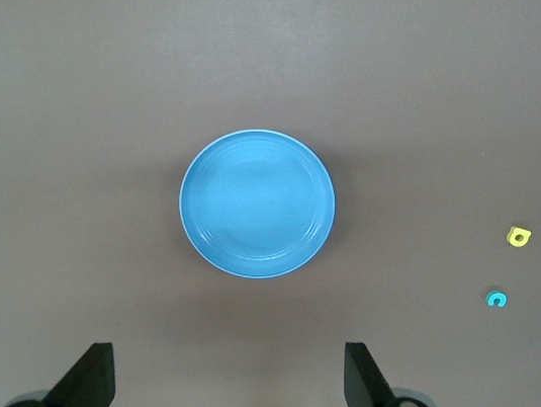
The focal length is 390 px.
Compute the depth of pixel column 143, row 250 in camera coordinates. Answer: About 54.0 centimeters.
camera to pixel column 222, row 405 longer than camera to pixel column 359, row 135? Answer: yes
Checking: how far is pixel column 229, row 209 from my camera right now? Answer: It's 52.0 centimeters away.
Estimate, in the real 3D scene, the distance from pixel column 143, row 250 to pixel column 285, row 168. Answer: The distance is about 22.8 centimeters.
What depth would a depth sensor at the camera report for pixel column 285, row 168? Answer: Roughly 50.5 centimeters from the viewpoint.
